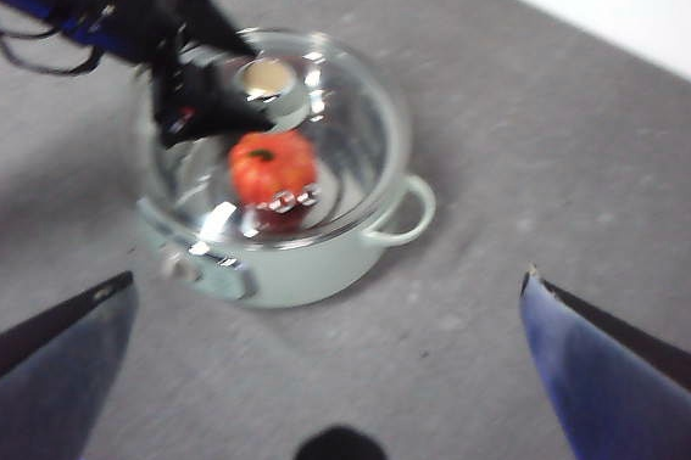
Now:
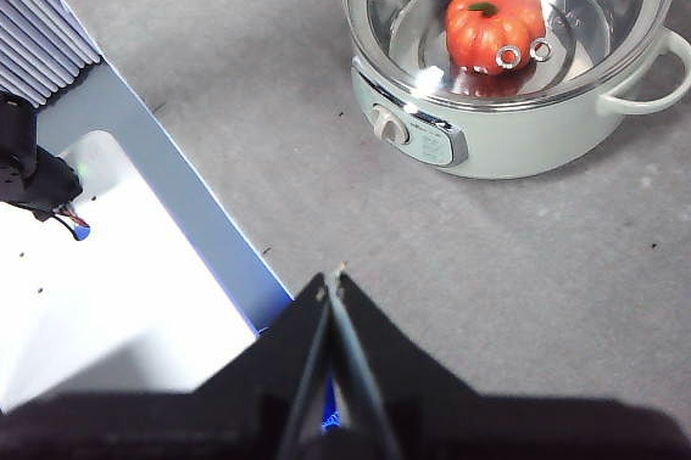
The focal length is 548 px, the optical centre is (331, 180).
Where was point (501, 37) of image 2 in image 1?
[279, 179]
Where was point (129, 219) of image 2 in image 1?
out of view
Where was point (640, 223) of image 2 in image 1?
[411, 334]
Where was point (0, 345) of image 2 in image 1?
out of view
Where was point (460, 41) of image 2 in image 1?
[244, 181]
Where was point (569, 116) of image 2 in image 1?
[341, 248]
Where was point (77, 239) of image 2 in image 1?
out of view
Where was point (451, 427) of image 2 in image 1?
on the gripper
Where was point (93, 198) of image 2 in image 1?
out of view
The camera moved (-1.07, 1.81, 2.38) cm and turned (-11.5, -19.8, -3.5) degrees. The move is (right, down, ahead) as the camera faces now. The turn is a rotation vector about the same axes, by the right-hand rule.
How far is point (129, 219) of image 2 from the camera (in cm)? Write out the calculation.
Same point in image 1: out of view, so can't triangulate
Estimated depth ≈ 56.4 cm
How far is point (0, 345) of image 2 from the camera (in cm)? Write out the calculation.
Same point in image 1: out of view, so can't triangulate
Estimated depth ≈ 53.8 cm
